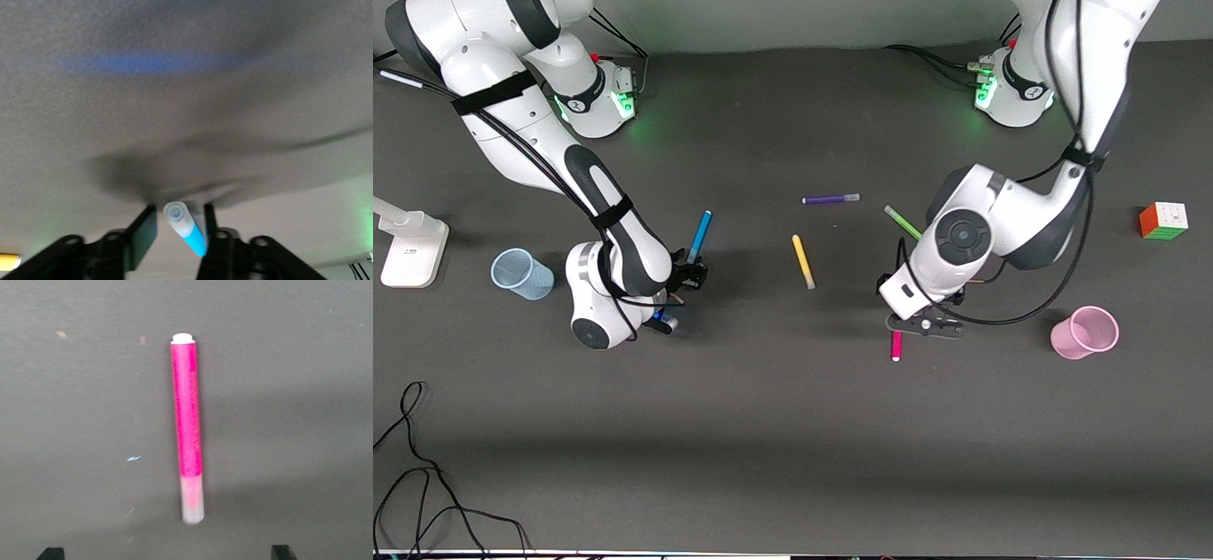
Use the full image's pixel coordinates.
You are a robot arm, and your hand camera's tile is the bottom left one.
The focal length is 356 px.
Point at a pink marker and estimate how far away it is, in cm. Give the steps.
Location: (187, 427)
Edge pixels: (182, 333), (194, 524)
Apparent span = √((194 − 182)² + (524 − 333)²) = 191 px
Physical span ≈ 13.9 cm
Depth = focal length × physical span ÷ apparent span = 356 × 13.9 ÷ 191 = 25.9 cm
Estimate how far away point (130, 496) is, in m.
0.269
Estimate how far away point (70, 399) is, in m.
0.252
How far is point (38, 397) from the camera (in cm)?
25.1
